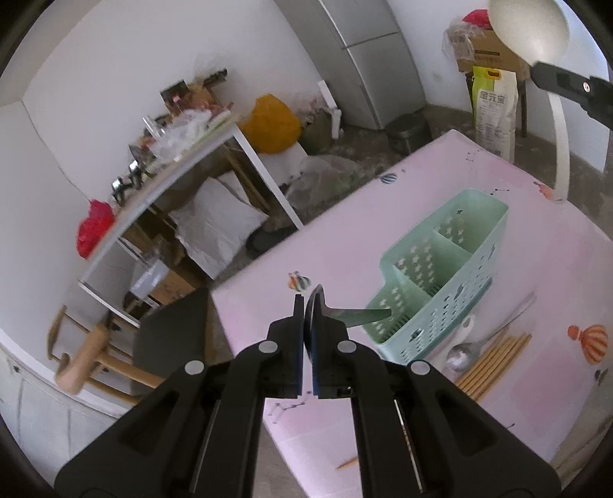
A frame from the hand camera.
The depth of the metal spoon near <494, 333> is 20.3 centimeters.
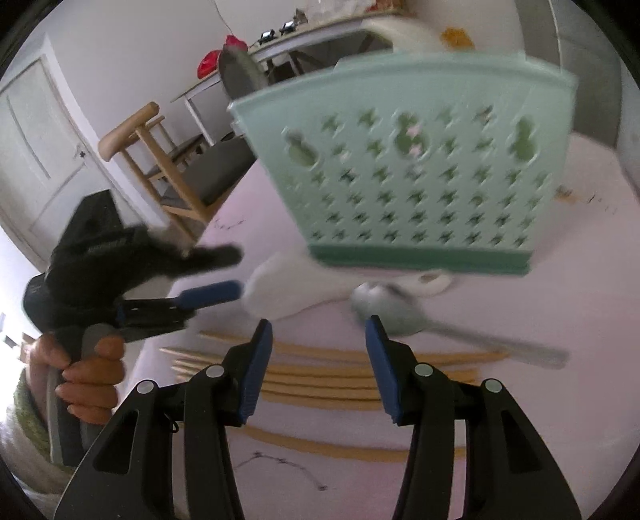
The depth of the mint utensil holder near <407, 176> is 11.9 centimeters.
